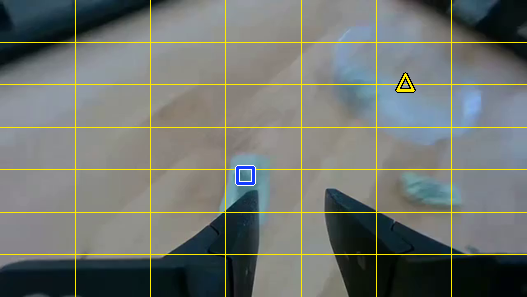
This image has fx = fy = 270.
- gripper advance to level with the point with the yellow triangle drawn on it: 24 centimeters
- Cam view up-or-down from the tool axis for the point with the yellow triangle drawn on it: up
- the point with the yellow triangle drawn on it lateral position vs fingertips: 16 centimeters right
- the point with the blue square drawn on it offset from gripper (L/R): 3 centimeters left
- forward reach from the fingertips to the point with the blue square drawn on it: 10 centimeters
